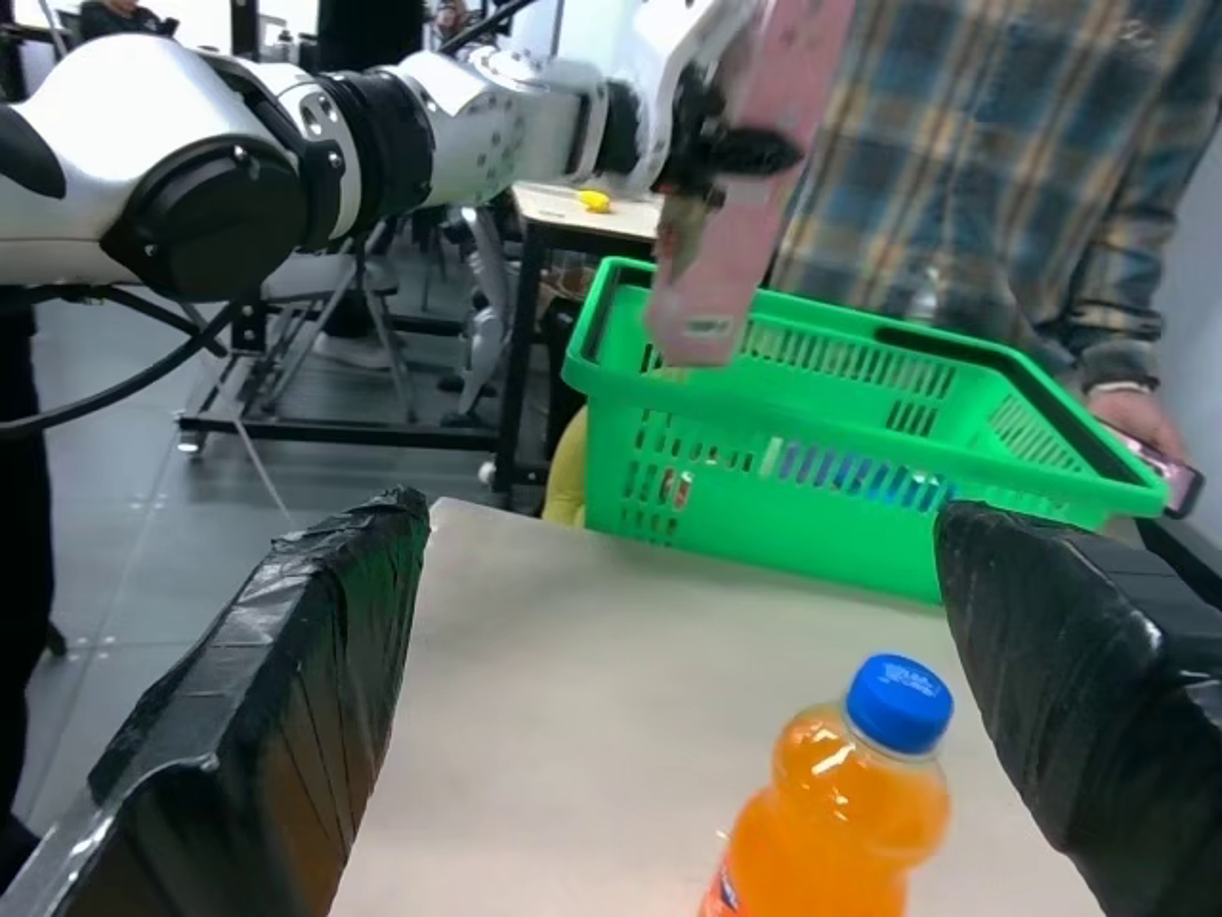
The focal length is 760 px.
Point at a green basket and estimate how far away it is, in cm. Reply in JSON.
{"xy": [860, 459], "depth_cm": 49.3}
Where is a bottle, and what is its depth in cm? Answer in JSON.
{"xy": [841, 803], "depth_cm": 22.1}
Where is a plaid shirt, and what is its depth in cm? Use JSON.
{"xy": [991, 172], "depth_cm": 78.2}
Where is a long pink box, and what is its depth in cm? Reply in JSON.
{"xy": [736, 211], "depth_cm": 40.9}
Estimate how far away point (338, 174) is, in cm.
28.3
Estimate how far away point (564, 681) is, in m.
0.406
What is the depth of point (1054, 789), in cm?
7.4
